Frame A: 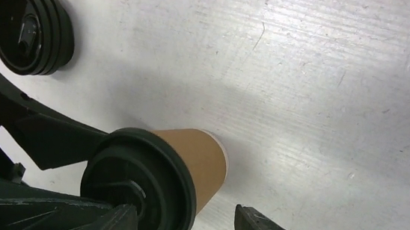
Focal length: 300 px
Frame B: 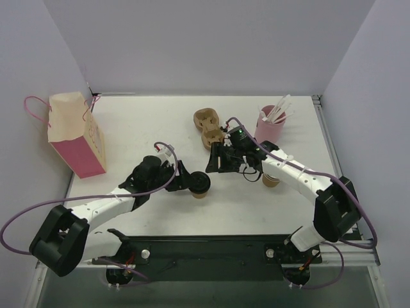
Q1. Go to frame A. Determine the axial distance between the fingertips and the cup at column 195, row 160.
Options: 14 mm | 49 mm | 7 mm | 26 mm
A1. 49 mm

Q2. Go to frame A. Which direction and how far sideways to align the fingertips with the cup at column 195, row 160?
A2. Right: 9 mm.

